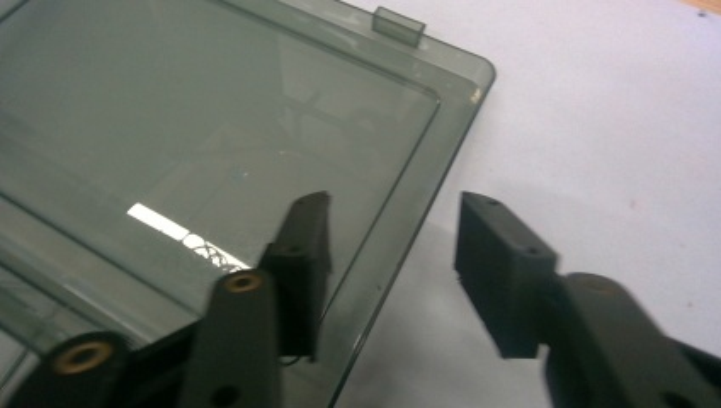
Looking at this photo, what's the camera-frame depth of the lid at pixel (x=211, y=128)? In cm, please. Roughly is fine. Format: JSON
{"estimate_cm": 15}
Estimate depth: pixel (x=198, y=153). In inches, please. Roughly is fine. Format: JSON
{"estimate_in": 6}
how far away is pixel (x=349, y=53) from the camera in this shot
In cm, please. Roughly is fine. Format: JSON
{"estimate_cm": 15}
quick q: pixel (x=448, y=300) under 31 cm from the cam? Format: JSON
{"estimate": true}
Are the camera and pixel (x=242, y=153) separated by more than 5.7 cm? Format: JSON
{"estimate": true}
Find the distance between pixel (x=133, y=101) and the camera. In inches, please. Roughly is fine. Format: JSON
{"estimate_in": 6}
